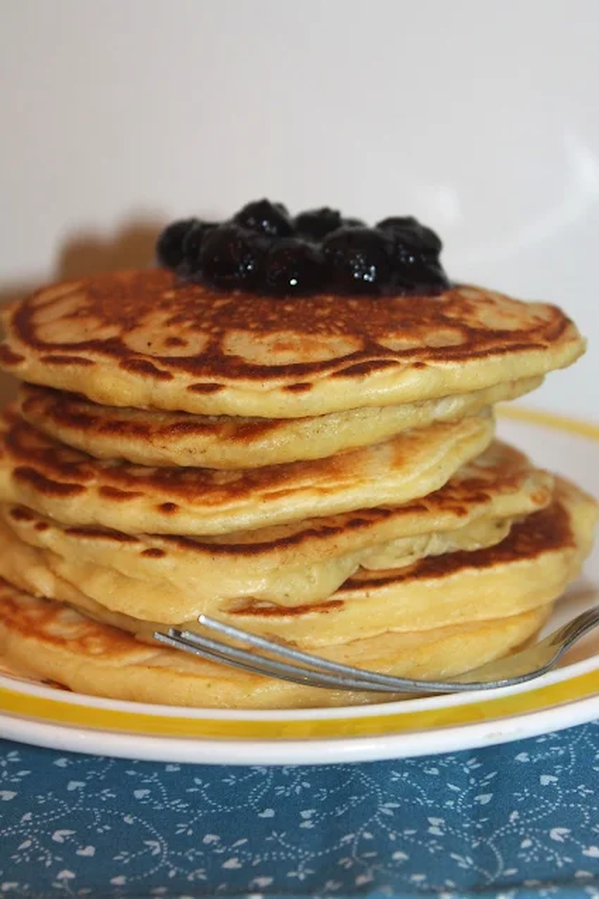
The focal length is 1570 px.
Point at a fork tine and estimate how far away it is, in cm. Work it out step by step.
Position in the image: (307, 662)
Edges: (169, 631), (488, 688)
Span in pixels = √((488 - 169)² + (688 - 631)²) = 324 px
Physical span ≈ 5.9 cm
Distance = focal length × physical span / span in pixels = 1570 × 5.9 / 324 = 28.6 cm
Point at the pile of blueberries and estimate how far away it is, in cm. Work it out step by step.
Position in the image: (303, 254)
Edges: (157, 245), (439, 259)
Span in pixels = √((439 - 157)² + (259 - 245)²) = 282 px
Physical span ≈ 6.2 cm
Distance = focal length × physical span / span in pixels = 1570 × 6.2 / 282 = 34.5 cm
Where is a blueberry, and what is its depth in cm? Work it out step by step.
Position in the image: (358, 259)
Edges: (326, 237), (388, 281)
Span in pixels = √((388 - 326)² + (281 - 237)²) = 76 px
Physical span ≈ 1.6 cm
Distance = focal length × physical span / span in pixels = 1570 × 1.6 / 76 = 33.1 cm
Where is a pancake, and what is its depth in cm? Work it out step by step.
Position in the image: (238, 433)
Edges: (27, 420), (539, 382)
Span in pixels = √((539 - 27)² + (420 - 382)²) = 513 px
Physical span ≈ 9.9 cm
Distance = focal length × physical span / span in pixels = 1570 × 9.9 / 513 = 30.3 cm
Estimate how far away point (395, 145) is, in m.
0.46
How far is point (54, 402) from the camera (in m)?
0.33
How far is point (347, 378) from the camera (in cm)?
29.2
